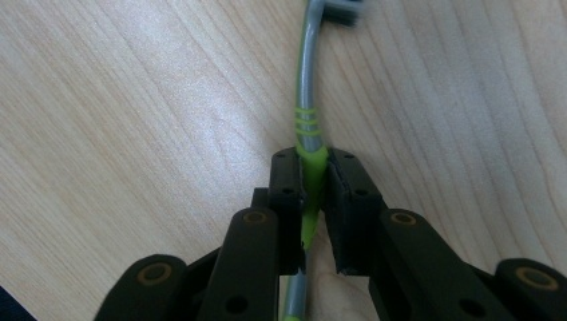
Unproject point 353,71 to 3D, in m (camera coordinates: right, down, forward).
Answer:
(0.024, -0.030, 0.098)

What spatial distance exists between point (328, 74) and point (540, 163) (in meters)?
0.083

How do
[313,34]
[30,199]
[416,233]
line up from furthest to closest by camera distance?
[30,199] > [313,34] > [416,233]

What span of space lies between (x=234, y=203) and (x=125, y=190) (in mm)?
43

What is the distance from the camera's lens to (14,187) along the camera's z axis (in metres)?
0.115

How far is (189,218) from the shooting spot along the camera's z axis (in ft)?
0.380

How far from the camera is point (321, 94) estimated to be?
3.95 inches

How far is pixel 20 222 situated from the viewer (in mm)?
119

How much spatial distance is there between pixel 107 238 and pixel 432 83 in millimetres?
138

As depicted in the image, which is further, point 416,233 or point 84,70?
point 84,70

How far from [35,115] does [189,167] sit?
59 millimetres

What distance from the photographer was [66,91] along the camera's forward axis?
10.3 centimetres

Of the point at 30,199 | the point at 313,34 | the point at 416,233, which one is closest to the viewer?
the point at 416,233

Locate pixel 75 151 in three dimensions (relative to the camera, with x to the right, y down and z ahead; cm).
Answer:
(-7.9, -0.3, 10.9)

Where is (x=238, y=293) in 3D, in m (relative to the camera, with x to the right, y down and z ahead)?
(-0.008, 0.023, 0.050)

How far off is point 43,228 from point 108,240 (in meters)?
0.027

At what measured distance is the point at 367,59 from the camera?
0.097 metres

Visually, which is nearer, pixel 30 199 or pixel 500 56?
pixel 500 56

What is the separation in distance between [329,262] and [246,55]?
86 millimetres

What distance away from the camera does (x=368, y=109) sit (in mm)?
101

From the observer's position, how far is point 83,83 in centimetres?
10.2

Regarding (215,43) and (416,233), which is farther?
(215,43)

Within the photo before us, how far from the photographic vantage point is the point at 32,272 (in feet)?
0.413
